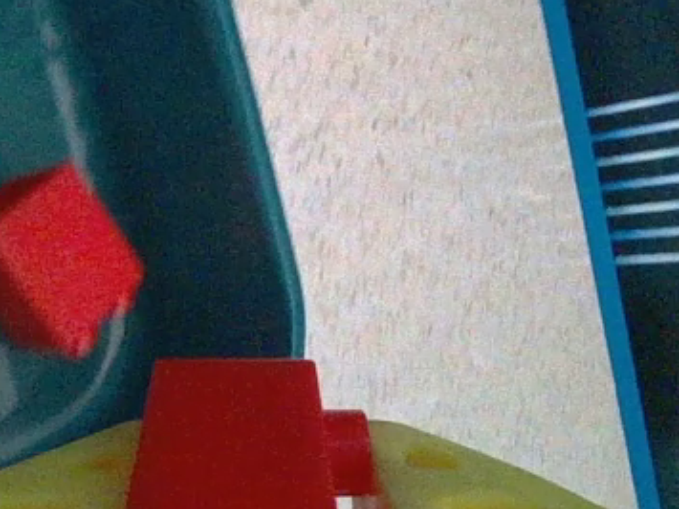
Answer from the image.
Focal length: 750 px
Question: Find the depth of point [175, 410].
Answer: 81 millimeters

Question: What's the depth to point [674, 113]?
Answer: 526 millimeters

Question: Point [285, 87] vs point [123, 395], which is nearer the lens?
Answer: point [123, 395]

